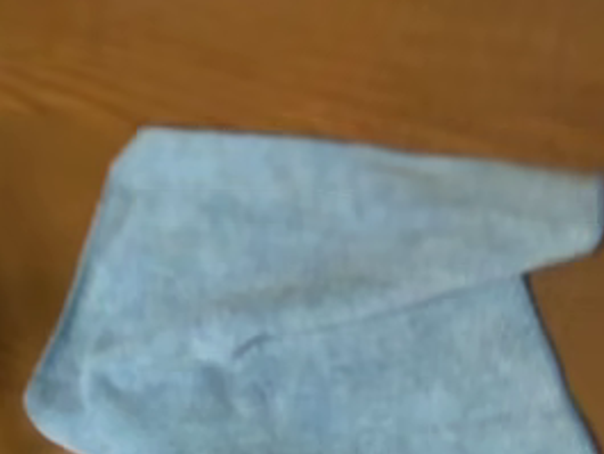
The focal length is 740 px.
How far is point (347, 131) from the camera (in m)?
0.448
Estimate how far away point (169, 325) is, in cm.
43.2
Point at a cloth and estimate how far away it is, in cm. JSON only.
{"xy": [299, 370], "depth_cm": 39.5}
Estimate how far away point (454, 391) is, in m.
0.368
